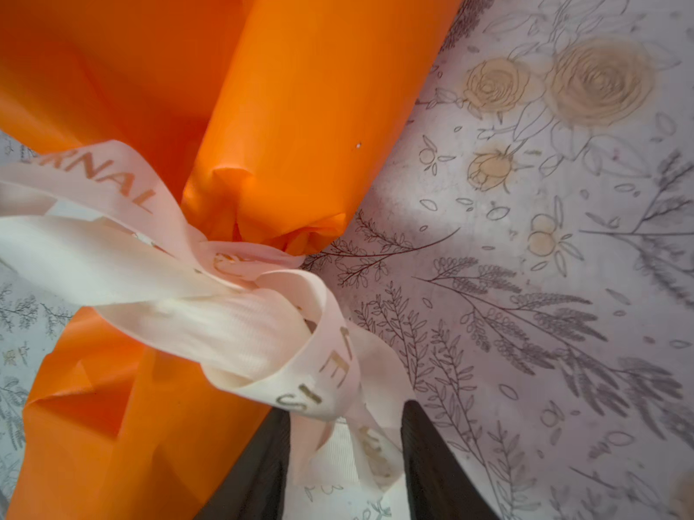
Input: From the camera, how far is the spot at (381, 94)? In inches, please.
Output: The depth is 4.1 in.
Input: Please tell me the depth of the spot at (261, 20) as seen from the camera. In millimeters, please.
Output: 89 mm or so.
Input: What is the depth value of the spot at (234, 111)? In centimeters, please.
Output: 9.5 cm from the camera.
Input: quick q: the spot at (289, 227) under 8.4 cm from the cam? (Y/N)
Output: N
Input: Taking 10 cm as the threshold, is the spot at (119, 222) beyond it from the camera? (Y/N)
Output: N
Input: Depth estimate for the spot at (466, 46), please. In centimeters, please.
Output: The camera is 14.6 cm from the spot at (466, 46).
